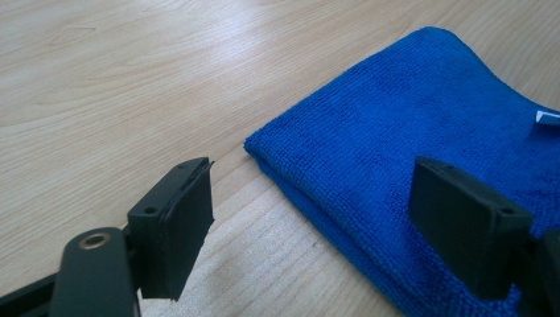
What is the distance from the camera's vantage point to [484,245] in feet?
0.213

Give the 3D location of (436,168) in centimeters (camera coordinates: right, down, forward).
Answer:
(4.7, 0.3, 8.6)

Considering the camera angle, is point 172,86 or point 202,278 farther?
point 172,86

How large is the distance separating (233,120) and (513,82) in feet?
0.637

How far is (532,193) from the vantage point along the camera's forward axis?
0.122m

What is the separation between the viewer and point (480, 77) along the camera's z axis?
0.561ft

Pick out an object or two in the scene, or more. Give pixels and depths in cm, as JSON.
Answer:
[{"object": "cloth", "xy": [408, 132], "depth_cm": 14.7}]

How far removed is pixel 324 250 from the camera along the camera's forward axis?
0.130 metres

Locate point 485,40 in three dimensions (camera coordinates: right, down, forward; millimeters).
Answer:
(160, -93, 222)

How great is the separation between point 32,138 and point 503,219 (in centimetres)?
20.9

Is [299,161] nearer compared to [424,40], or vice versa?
[299,161]

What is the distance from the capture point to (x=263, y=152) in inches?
5.48

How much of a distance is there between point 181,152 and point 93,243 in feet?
0.314

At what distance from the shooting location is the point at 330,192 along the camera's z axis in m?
0.124

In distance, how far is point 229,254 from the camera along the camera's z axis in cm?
12.8

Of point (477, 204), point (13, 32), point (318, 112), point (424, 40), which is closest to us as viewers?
point (477, 204)

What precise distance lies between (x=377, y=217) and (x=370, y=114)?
5.8 centimetres

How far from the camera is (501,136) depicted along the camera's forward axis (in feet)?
0.505
